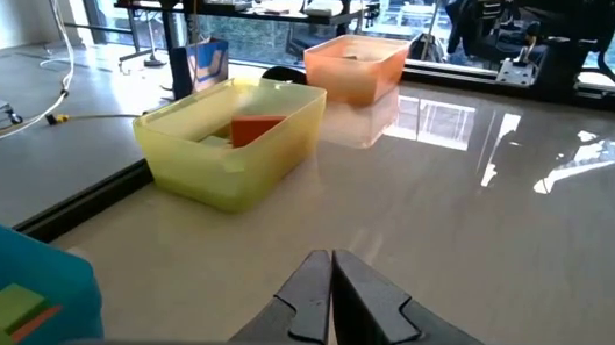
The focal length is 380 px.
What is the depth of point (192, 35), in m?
2.656
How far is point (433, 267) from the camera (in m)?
0.285
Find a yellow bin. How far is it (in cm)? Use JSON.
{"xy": [226, 177], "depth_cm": 31.7}
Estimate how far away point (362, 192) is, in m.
0.374
